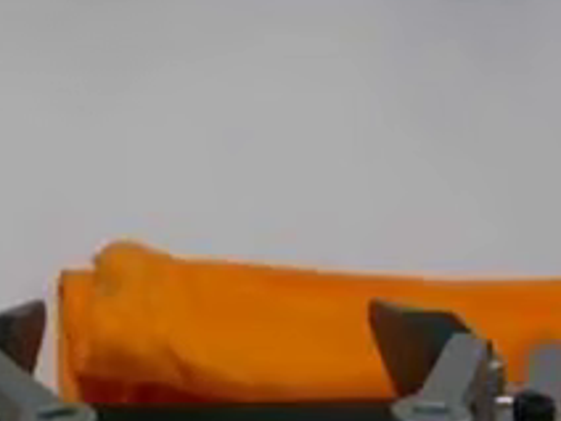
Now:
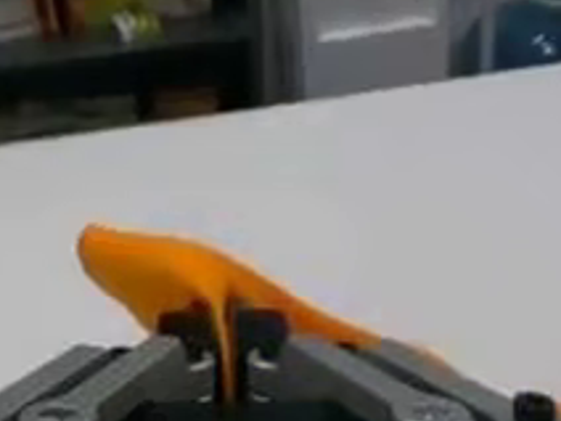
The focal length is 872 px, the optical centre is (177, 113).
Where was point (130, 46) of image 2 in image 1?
out of view
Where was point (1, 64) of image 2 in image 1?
out of view
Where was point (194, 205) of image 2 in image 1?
out of view
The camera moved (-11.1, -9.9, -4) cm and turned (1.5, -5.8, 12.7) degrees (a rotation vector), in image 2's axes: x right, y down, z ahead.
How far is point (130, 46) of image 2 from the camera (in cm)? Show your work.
In image 1: out of view, so can't triangulate
Depth ≈ 176.5 cm
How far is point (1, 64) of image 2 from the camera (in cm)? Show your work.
In image 1: out of view, so can't triangulate
Depth ≈ 177.2 cm
